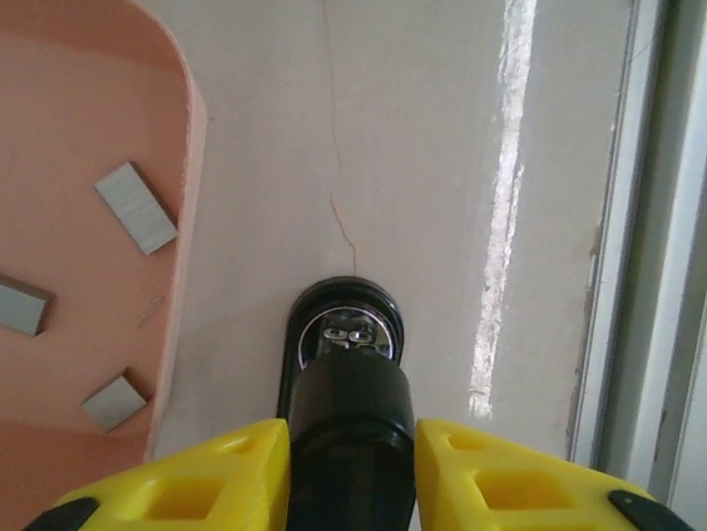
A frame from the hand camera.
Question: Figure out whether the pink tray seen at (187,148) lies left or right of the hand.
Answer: left

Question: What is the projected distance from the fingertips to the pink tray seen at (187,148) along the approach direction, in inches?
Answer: roughly 2.6 in

